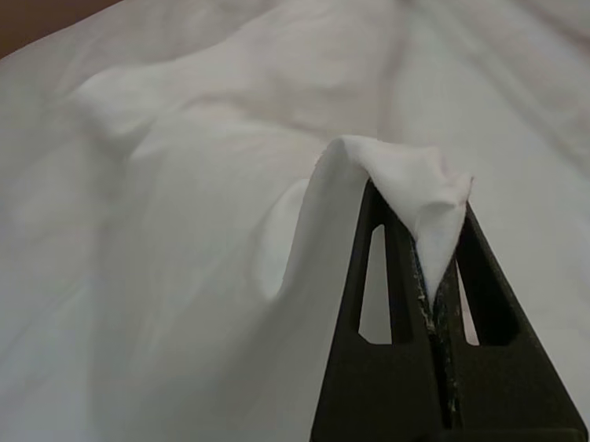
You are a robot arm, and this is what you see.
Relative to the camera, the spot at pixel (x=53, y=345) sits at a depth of 69.8cm.
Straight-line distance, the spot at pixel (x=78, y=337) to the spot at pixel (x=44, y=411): 9.5cm.
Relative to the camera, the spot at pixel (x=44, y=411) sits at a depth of 62.2cm.
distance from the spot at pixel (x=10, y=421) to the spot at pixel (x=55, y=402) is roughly 5.3cm
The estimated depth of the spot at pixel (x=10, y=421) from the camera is 62.9cm.
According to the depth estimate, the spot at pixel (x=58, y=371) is 66.1cm from the camera.
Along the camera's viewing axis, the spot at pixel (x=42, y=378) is 66.7cm out.
